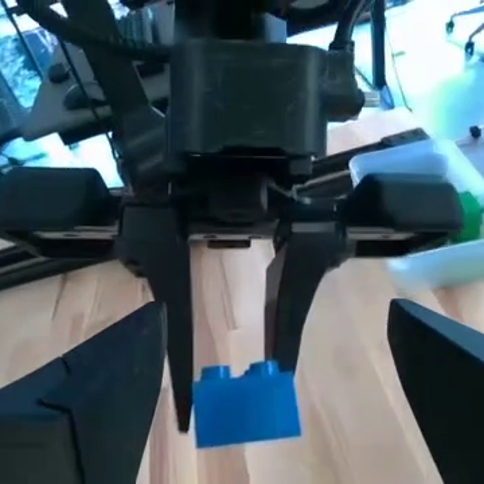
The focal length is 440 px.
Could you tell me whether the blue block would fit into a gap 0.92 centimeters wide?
No
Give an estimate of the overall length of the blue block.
around 3.2 centimeters
